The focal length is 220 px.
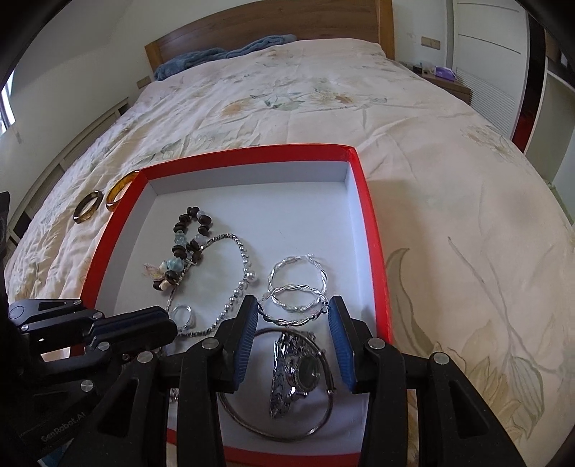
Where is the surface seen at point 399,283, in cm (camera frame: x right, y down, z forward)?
(6.7, 2.4, 12.6)

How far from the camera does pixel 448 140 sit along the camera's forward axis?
193mm

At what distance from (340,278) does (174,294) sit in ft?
0.390

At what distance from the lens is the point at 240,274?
149mm

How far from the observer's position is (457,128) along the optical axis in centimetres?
21.5

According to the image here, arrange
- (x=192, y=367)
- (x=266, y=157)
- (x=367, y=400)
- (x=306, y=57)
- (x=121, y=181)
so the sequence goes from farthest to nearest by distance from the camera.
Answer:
(x=306, y=57) → (x=121, y=181) → (x=266, y=157) → (x=367, y=400) → (x=192, y=367)

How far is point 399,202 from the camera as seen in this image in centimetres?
15.7

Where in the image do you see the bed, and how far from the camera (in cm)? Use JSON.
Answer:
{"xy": [449, 172], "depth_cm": 16.4}

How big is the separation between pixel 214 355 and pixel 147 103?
132.3 centimetres

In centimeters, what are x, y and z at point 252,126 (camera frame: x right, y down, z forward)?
(-5.7, -16.7, 27.7)

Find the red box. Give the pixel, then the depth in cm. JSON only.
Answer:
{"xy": [373, 230], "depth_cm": 11.7}

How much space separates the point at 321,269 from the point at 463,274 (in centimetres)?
9.9

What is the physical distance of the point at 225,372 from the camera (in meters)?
0.066

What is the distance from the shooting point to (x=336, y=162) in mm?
170

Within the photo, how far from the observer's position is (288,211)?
17.5cm

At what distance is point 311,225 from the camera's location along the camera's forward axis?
0.166m

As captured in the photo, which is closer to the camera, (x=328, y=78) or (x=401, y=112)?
(x=401, y=112)

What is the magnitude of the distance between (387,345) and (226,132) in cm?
31.6

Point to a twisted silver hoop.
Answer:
[295,305]

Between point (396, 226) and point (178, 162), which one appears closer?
point (396, 226)
